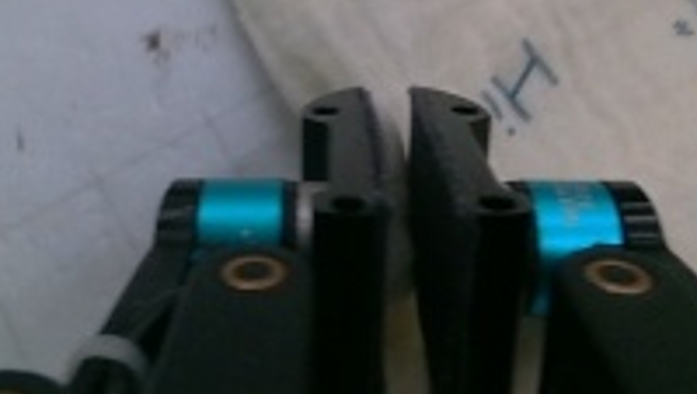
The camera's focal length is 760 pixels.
Out of the point at column 99, row 301 and the point at column 364, row 200, the one further from the camera is the point at column 99, row 301.
Seen from the camera, of the point at column 583, row 61 and the point at column 231, row 228 the further one is the point at column 583, row 61.
From the point at column 583, row 61 to the point at column 642, row 141 it is 1.6 cm.
From the lens, the point at column 615, row 312 is about 6.8 cm away.
In camera coordinates, the point at column 642, row 141 has a depth of 11.5 cm.
The photo places the point at column 527, row 102 at a depth of 11.6 cm.
The distance from the point at column 99, row 301 to the point at column 364, row 200 is 5.2 cm.
